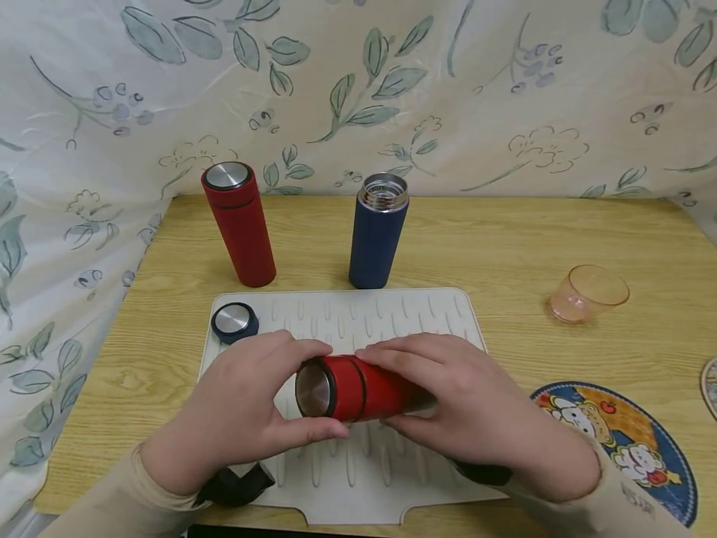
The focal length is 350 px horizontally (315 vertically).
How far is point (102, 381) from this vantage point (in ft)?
1.469

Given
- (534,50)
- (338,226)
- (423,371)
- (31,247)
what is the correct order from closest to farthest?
1. (423,371)
2. (31,247)
3. (534,50)
4. (338,226)

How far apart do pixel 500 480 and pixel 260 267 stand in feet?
1.342

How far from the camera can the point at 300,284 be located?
575 millimetres

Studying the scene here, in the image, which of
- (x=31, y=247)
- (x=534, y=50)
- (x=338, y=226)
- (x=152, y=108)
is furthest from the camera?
(x=338, y=226)

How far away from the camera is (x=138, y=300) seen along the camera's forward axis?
0.535m

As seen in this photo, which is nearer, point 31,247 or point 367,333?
point 31,247

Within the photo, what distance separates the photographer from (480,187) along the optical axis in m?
0.744

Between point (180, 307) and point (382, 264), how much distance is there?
33.0cm

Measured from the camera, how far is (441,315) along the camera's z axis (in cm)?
55.5

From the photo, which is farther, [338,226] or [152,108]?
[338,226]

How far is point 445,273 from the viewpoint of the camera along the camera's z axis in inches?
24.29

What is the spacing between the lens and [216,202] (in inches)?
16.28

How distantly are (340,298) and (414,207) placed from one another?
0.941 feet

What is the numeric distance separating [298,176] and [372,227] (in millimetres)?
281

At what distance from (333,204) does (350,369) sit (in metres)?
0.488

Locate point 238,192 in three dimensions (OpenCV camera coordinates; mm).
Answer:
(-144, -103, 408)

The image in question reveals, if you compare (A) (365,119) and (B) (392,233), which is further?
(A) (365,119)

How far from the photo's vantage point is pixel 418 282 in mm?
598

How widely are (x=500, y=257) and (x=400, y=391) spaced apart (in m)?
0.410

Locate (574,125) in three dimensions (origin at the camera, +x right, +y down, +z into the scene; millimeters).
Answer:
(356, -265, 639)

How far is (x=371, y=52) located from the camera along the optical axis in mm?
499

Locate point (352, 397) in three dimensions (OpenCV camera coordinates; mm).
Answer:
(-5, 114, 283)
